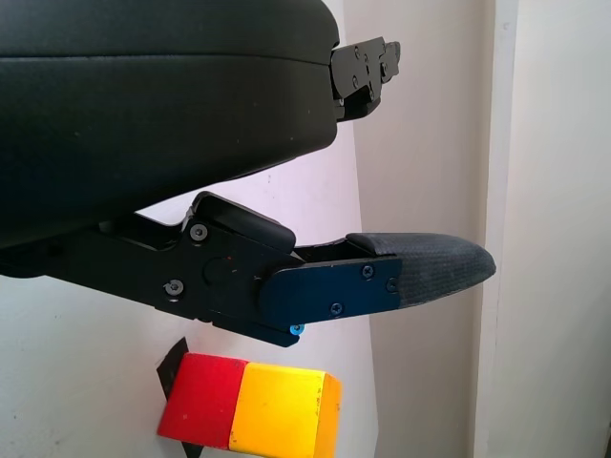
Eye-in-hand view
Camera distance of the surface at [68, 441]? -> It's roughly 0.167 metres from the lens.
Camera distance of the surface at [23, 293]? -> It's roughly 0.149 metres from the lens.
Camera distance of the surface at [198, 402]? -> It's roughly 0.219 metres from the lens.
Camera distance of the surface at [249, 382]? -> It's roughly 0.220 metres from the lens.
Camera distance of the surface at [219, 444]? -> It's roughly 0.207 metres from the lens.
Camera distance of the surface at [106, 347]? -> It's roughly 0.185 metres from the lens.
